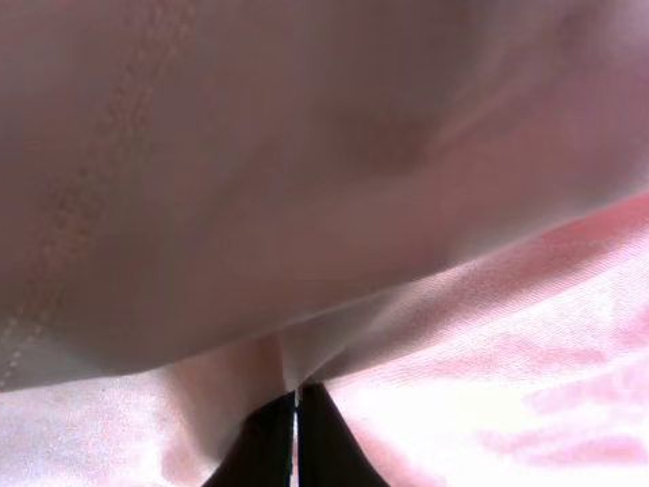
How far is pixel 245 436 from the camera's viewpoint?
67 millimetres

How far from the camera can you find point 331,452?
6.3cm

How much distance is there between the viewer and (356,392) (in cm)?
9.5

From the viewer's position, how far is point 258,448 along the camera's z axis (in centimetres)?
6.4

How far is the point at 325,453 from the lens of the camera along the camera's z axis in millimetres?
62

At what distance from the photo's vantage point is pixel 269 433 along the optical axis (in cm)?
6.8

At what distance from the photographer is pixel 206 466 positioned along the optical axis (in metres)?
0.091
